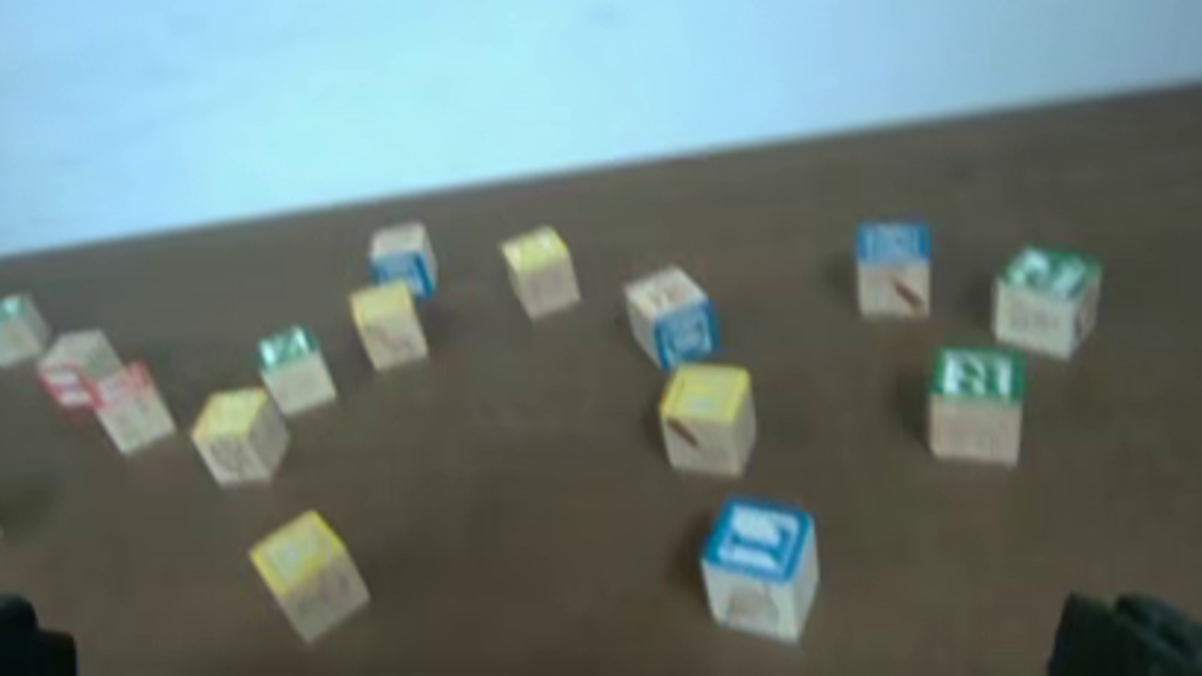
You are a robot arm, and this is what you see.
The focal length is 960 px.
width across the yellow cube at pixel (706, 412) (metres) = 0.04
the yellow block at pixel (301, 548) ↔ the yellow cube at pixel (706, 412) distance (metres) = 0.17
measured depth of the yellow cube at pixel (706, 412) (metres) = 0.38
